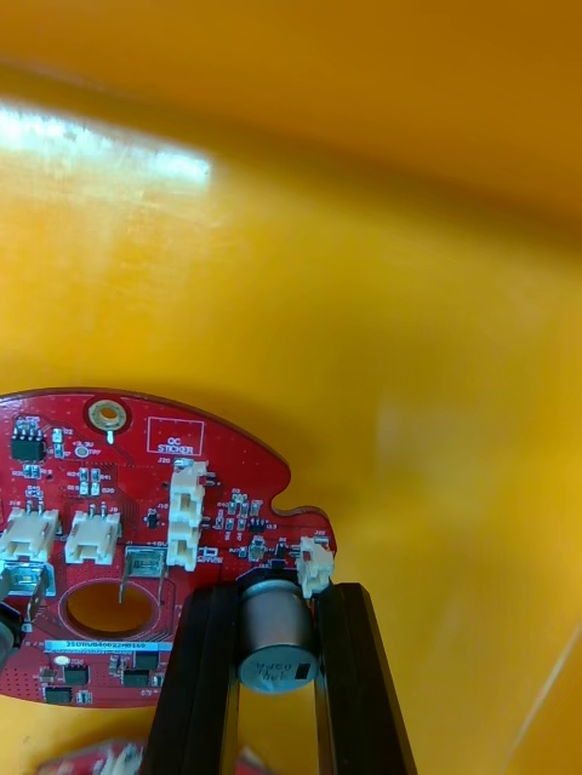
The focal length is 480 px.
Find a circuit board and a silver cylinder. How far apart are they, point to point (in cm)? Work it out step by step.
Circuit board: at (163, 501), depth: about 9.6 cm
Silver cylinder: at (275, 633), depth: about 8.9 cm
Gap in the image plane: about 3.3 cm
Depth gap = 9.6 - 8.9 = 0.7 cm
Straight-line distance = sqrt(gap in the image plane^2 + depth gap^2) = sqrt(3.3^2 + 0.7^2) = 3.4 cm
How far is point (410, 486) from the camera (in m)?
0.117
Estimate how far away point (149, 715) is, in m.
0.134
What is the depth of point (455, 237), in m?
0.098
